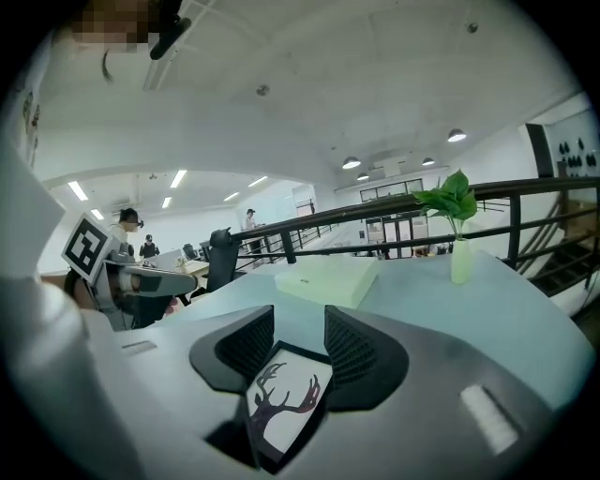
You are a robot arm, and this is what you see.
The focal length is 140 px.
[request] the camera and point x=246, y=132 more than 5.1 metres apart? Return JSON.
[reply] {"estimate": false}
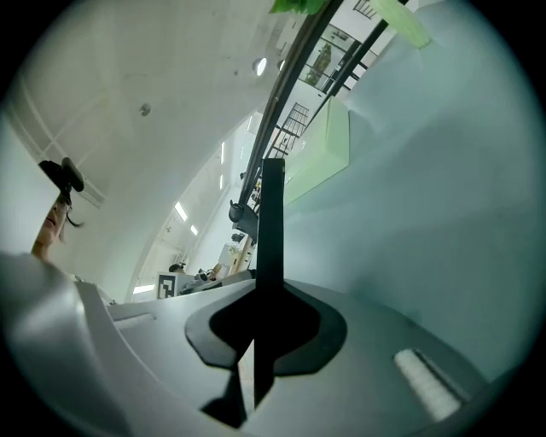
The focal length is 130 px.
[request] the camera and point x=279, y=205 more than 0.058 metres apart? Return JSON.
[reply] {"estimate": true}
